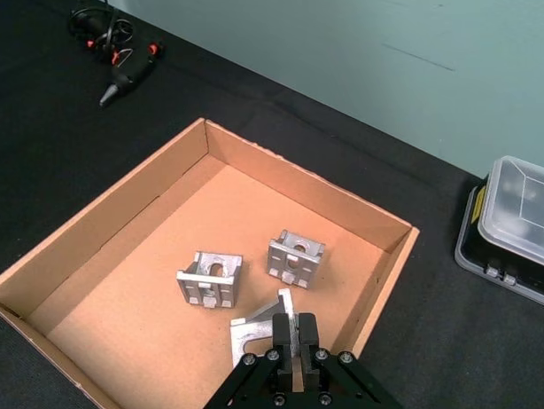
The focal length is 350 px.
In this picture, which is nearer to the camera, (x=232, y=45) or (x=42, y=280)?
(x=42, y=280)

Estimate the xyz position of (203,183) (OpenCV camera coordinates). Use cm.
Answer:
(-6.1, -1.9, 31.1)

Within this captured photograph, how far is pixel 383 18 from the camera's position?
0.555 m

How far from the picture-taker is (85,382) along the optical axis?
19.3cm

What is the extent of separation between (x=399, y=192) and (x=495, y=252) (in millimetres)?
96

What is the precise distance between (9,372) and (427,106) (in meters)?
0.649

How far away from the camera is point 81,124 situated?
0.348 metres

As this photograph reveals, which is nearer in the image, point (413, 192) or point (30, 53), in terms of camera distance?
point (413, 192)

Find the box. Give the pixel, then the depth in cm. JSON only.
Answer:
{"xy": [117, 219], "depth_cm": 26.7}

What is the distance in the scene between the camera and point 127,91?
1.253 feet

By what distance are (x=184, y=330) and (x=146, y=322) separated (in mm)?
27

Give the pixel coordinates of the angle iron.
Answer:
[266, 326]

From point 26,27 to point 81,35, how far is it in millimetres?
107

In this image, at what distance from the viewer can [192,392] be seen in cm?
21.1

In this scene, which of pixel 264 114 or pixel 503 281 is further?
pixel 264 114

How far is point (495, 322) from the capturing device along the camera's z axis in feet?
0.837

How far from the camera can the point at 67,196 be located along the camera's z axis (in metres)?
0.295

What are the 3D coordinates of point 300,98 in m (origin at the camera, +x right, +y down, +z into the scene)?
(0.033, -0.119, 0.395)

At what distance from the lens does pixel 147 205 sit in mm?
290
